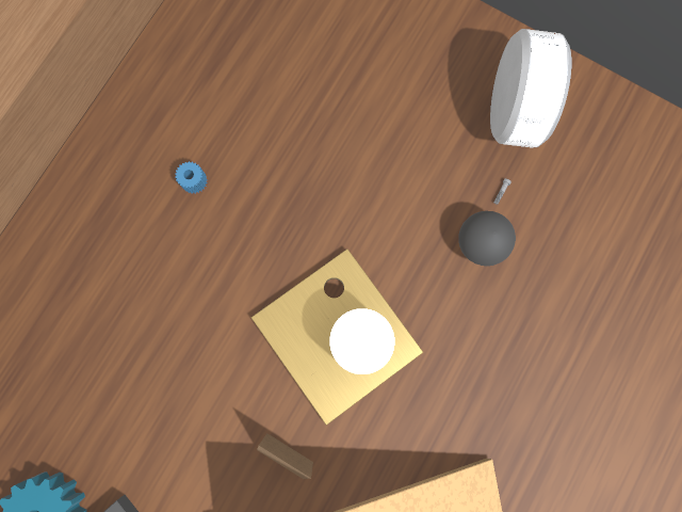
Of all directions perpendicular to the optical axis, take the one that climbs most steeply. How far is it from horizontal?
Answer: 9 degrees.
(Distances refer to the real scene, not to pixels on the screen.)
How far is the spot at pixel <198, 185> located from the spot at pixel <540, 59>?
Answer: 10.7 in.
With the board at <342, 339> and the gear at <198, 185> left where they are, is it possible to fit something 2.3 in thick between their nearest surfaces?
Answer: Yes.
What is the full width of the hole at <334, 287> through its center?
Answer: 0.6 in.
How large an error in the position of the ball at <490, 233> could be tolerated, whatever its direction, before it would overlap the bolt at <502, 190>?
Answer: 0.7 in.
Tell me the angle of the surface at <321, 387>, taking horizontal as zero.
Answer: 0 degrees.
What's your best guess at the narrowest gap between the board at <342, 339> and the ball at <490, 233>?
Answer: 2.8 in.
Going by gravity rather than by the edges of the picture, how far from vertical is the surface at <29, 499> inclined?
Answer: 90 degrees.
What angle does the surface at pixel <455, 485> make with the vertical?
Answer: 60 degrees.
